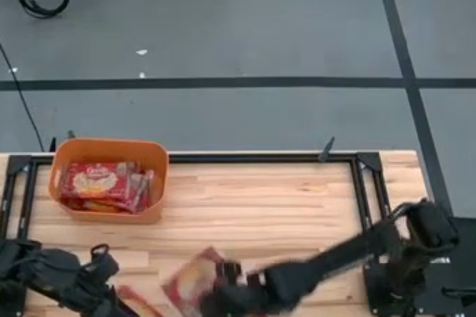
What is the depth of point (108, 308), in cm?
69.1
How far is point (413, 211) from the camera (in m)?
0.702
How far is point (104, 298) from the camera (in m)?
0.710
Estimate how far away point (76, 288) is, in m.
0.743
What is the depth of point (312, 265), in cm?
72.9
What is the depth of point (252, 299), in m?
0.765
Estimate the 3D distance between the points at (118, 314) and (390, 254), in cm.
45.0
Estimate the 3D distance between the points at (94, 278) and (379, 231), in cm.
46.3
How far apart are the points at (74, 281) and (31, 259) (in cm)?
10.4
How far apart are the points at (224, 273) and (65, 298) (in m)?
0.322
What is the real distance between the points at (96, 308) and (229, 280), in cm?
31.9
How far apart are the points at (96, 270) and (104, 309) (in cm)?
8.3
